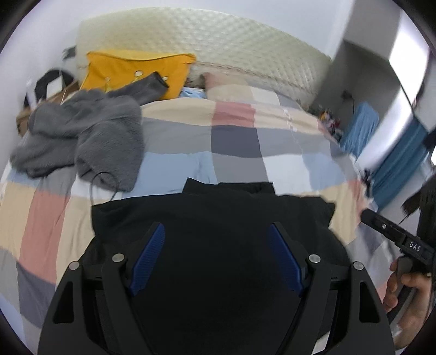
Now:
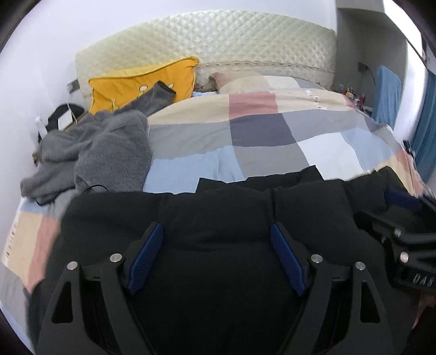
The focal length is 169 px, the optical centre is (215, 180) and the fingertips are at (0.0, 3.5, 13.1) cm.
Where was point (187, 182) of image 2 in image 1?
[173, 178]
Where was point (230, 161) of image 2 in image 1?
[208, 166]
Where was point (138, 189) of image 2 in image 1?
[134, 178]
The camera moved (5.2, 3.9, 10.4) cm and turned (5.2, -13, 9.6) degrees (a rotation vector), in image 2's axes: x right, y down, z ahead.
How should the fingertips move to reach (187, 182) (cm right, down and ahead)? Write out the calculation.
Same point in image 1: (173, 178)
Lens distortion: small
Without the rotation = (173, 178) rotated by (-5.2, 13, -9.6) degrees = (213, 197)
Shift in x = 213 − 187 = 26 px
Pixels from centre = 213 − 215 = -2 px
Depth = (focal length × move right − pixels from centre × move ahead) ÷ shift = (169 × 5.2 − (-2) × 10.4) ÷ 26 = (878.8 − (-20.8)) ÷ 26 = 899.6 ÷ 26 = 34.6 cm
Right of the camera = (x − centre x) × depth ÷ focal length = (187 − 215) × 34.6 ÷ 169 = -5.7 cm
Down from the camera = (y − centre y) × depth ÷ focal length = (182 − 180) × 34.6 ÷ 169 = 0.4 cm
Offset = (right, down, depth) − fingertips = (-5.7, 0.4, 34.6) − (0.0, 3.5, 13.1) = (-5.7, -3.1, 21.5) cm
Is that point where the fingertips would close? no
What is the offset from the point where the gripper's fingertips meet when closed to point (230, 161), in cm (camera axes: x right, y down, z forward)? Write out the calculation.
Same point in image 1: (208, 166)
Lens distortion: small
Without the rotation = (208, 166) rotated by (-5.2, 13, -9.6) degrees = (246, 179)
Shift in y = 179 − 161 = 18 px
Pixels from centre = 179 − 180 = -1 px
Depth = (focal length × move down − pixels from centre × move ahead) ÷ shift = (169 × 3.9 − (-1) × 10.4) ÷ 18 = (659.1 − (-10.4)) ÷ 18 = 669.5 ÷ 18 = 37.2 cm
Right of the camera ≈ 3.2 cm
Down from the camera ≈ -4.0 cm
Offset = (right, down, depth) − fingertips = (3.2, -4.0, 37.2) − (0.0, 3.5, 13.1) = (3.2, -7.5, 24.1) cm
Is that point where the fingertips would close? no
